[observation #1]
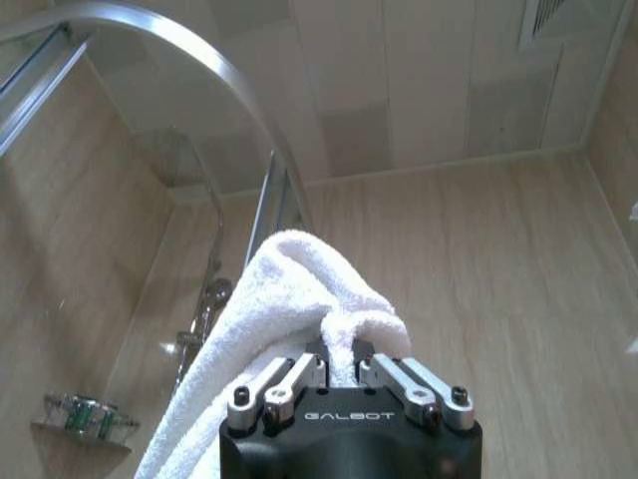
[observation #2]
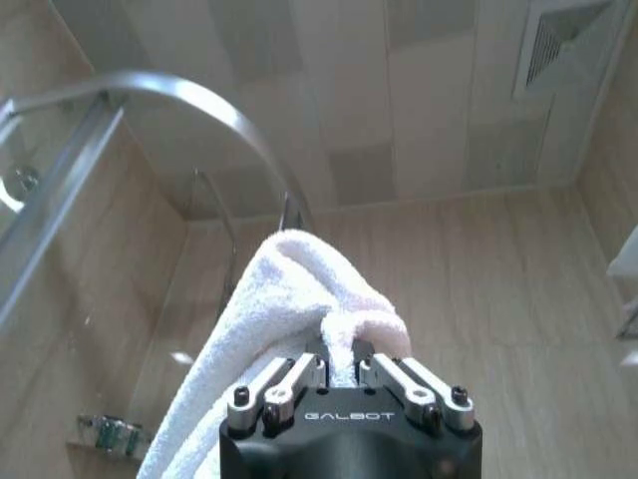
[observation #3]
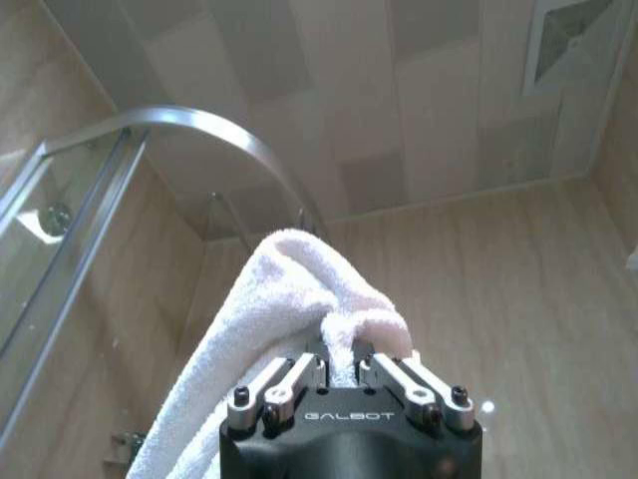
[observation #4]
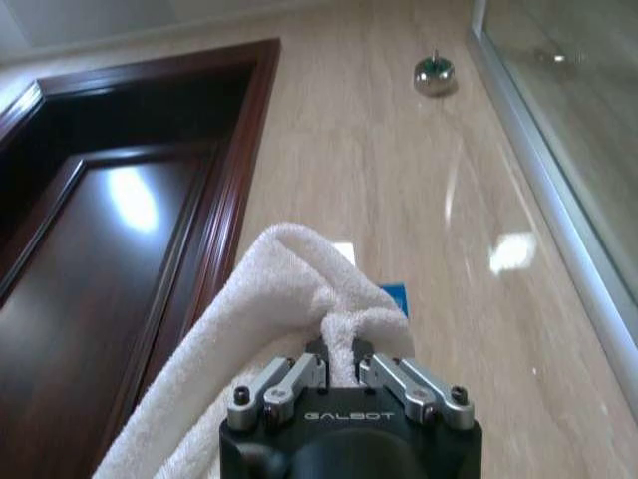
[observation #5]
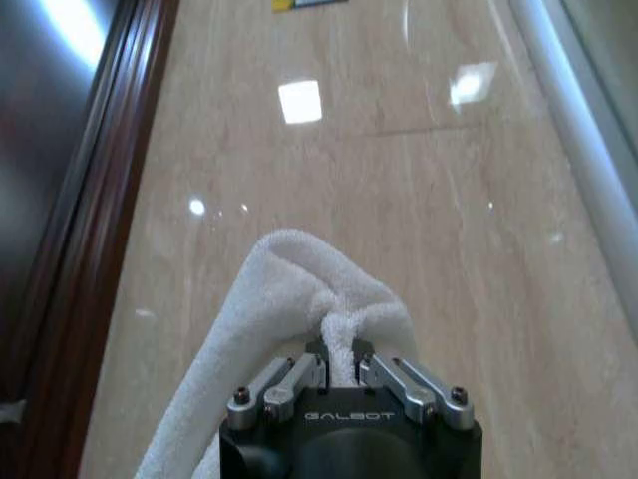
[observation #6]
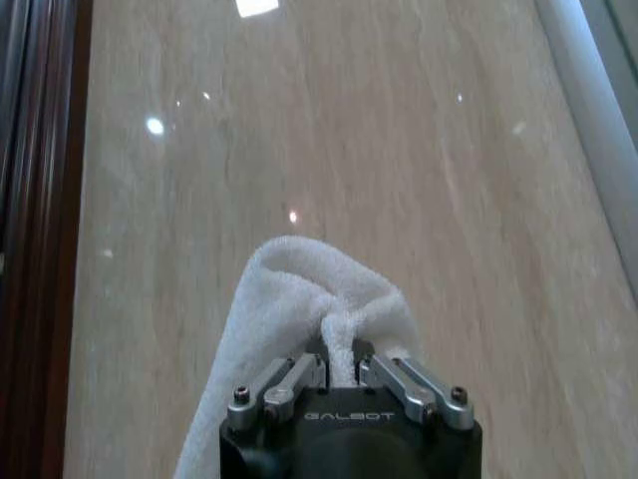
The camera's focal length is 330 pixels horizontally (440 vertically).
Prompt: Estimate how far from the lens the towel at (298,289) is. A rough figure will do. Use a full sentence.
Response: In camera coordinates, the towel at (298,289) has a depth of 0.23 metres.

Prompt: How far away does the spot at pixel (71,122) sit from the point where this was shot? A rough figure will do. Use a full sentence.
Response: The spot at pixel (71,122) is at a depth of 0.33 metres.

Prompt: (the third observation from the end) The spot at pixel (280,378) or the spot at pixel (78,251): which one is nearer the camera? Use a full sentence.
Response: Measured from the camera, the closer of the spot at pixel (280,378) and the spot at pixel (78,251) is the spot at pixel (280,378).

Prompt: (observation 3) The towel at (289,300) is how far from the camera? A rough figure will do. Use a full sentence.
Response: From the lens, the towel at (289,300) is about 0.22 metres away.

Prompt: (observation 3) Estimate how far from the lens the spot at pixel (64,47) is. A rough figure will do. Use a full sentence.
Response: The spot at pixel (64,47) sits 1.30 metres from the camera.

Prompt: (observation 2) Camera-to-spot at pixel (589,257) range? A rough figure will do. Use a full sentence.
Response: From the look of it, the spot at pixel (589,257) is 1.03 metres from the camera.

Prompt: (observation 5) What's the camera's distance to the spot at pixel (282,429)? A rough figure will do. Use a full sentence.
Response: The spot at pixel (282,429) lies at roughly 0.12 metres from the camera.

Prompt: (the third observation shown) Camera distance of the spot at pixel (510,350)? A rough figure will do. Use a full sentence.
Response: The range from the camera to the spot at pixel (510,350) is 1.08 metres.

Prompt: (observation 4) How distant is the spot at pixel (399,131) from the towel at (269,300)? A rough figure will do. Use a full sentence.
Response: The segment joining the towel at (269,300) and the spot at pixel (399,131) has a length of 0.55 metres.

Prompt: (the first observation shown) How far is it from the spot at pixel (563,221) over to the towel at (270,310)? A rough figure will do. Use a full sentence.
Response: Measured in 3D, the distance from the spot at pixel (563,221) to the towel at (270,310) is 1.08 metres.

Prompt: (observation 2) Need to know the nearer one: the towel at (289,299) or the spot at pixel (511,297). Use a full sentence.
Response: Of the towel at (289,299) and the spot at pixel (511,297), nearest the camera position is the towel at (289,299).

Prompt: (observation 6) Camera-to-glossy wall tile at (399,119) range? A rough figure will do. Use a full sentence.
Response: The estimated depth of the glossy wall tile at (399,119) from the camera is 0.33 metres.

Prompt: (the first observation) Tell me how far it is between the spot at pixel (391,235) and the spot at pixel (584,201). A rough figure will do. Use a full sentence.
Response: Going straight from the spot at pixel (391,235) to the spot at pixel (584,201) covers 0.57 metres.

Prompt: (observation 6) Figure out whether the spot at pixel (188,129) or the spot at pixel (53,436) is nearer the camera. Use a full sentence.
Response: Comparing the spot at pixel (53,436) and the spot at pixel (188,129), the smaller distance from the camera belongs to the spot at pixel (53,436).

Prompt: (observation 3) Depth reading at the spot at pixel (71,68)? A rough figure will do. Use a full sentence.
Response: The estimated depth of the spot at pixel (71,68) from the camera is 1.34 metres.

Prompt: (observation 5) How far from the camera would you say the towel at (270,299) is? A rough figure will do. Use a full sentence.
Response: The towel at (270,299) appears at a camera distance of 0.22 metres.

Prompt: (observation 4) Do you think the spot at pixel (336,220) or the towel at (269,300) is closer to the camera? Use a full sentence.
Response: The spot at pixel (336,220) and the towel at (269,300) differ in depth, and the closer of them is the towel at (269,300).

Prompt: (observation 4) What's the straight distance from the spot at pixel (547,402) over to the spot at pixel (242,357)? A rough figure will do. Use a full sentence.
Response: The vector from the spot at pixel (547,402) to the spot at pixel (242,357) has a length of 0.36 metres.

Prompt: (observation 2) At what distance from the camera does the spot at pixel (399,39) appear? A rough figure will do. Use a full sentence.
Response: The scene depth at the spot at pixel (399,39) is 0.98 metres.

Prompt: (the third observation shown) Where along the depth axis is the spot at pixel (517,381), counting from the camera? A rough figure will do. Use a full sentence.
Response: From where the picture was taken, the spot at pixel (517,381) is about 1.05 metres away.

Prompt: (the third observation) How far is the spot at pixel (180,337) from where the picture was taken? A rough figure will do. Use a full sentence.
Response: Looking through the camera, the spot at pixel (180,337) is about 1.53 metres away.

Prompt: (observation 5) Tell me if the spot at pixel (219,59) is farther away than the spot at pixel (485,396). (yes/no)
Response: Yes.

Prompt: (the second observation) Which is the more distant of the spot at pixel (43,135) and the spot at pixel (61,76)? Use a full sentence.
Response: Of the spot at pixel (43,135) and the spot at pixel (61,76), the one sitting further away is the spot at pixel (61,76).

